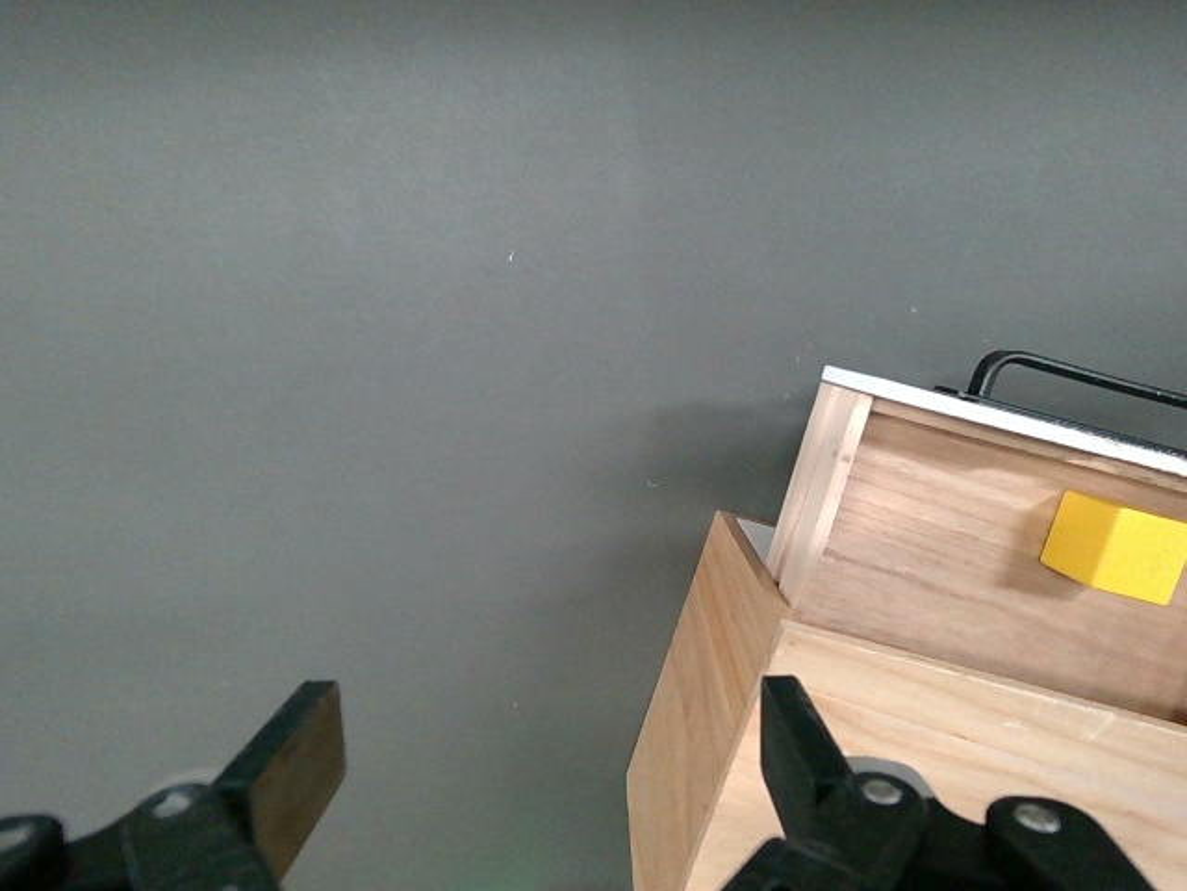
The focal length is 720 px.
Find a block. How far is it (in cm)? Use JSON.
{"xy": [1113, 546], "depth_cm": 40.3}
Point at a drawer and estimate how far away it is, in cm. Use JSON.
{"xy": [928, 539], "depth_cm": 45.1}
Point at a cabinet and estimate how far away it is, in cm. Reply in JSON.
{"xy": [705, 726], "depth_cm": 44.7}
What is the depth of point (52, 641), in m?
0.601
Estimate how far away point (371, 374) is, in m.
0.554
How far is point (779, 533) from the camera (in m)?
0.449
